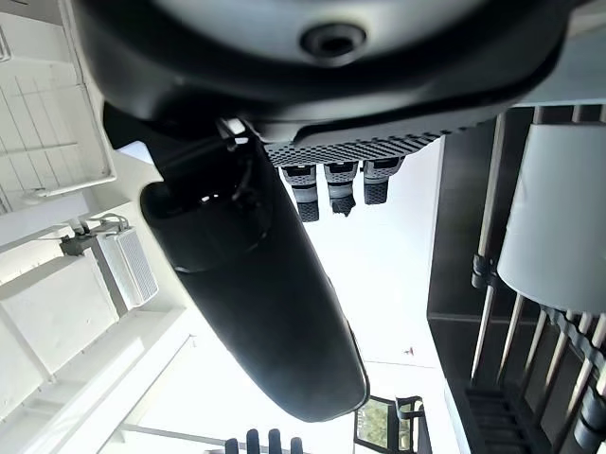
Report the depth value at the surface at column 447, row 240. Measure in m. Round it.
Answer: approximately 0.43 metres
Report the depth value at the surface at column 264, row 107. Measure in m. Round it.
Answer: approximately 0.05 metres
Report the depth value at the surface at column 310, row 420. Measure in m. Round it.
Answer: approximately 0.09 metres
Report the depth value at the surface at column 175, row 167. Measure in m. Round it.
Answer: approximately 0.06 metres
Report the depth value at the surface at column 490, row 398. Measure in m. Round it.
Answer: approximately 0.33 metres
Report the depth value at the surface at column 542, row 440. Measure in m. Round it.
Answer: approximately 0.28 metres
